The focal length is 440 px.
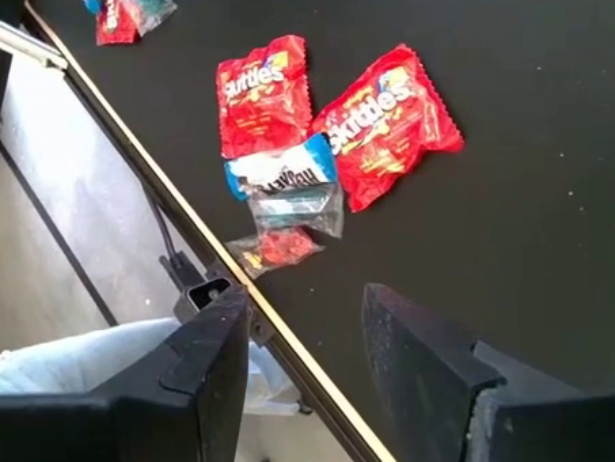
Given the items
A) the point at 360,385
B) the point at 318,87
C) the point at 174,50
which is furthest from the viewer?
the point at 174,50

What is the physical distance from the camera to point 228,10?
1.054 ft

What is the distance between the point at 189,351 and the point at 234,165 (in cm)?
26.3

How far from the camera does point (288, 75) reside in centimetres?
29.6

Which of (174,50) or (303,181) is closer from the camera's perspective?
(303,181)

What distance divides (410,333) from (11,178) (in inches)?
111.85

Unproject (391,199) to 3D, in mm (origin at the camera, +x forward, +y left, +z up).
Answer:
(281, -52, 20)

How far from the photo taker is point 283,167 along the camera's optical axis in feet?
0.982

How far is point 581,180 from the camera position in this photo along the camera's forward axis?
0.227 m

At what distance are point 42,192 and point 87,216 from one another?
1.399 feet

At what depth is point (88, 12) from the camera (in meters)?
0.410

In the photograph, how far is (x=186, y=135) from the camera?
0.367m

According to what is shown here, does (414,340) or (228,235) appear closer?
(414,340)

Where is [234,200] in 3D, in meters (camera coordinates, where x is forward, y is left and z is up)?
(0.351, 0.059, 0.025)

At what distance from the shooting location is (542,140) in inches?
9.16

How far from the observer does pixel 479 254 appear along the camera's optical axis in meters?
0.259

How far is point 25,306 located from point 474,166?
2950mm

